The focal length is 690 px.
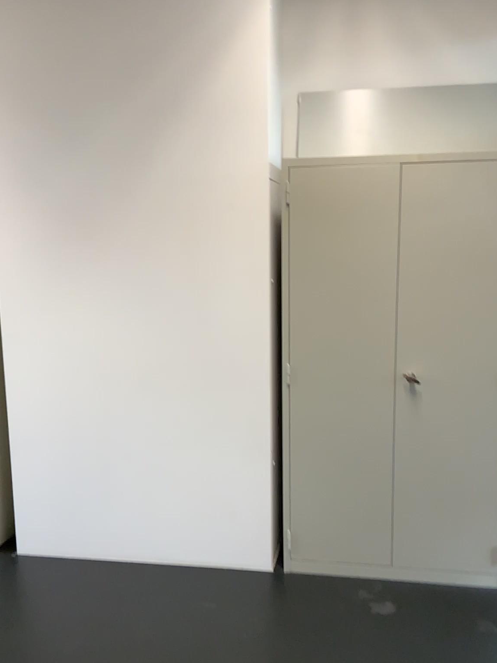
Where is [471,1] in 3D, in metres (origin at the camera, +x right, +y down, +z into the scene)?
(1.03, -1.52, 3.24)

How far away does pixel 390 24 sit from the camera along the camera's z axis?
130 inches

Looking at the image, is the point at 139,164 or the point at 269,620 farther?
the point at 139,164

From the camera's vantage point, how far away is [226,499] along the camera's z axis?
3.28 m

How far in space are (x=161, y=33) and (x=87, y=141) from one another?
56 cm

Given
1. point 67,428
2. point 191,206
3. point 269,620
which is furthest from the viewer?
point 67,428

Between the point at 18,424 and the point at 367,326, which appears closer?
the point at 367,326

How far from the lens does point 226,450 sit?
3237 mm

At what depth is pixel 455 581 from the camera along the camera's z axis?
3.10 metres

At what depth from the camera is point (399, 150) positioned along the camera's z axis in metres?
3.27

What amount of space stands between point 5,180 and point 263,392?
1.54 m

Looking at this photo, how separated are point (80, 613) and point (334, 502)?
1.20 meters

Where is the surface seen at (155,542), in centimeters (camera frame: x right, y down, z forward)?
(-45, 103, 337)

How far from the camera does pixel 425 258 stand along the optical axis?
292 cm

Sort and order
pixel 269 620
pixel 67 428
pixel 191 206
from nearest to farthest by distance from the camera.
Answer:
pixel 269 620 < pixel 191 206 < pixel 67 428

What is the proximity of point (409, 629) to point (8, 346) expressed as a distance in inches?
86.8

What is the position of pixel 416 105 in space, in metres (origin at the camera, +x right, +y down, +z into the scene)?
(0.79, -1.07, 3.31)

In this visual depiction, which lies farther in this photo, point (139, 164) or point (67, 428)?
point (67, 428)

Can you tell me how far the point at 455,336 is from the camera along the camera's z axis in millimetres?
2945

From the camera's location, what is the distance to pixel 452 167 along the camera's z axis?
2853 millimetres

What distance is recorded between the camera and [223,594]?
306cm

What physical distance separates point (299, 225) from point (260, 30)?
83 centimetres

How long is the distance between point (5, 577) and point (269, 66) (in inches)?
103
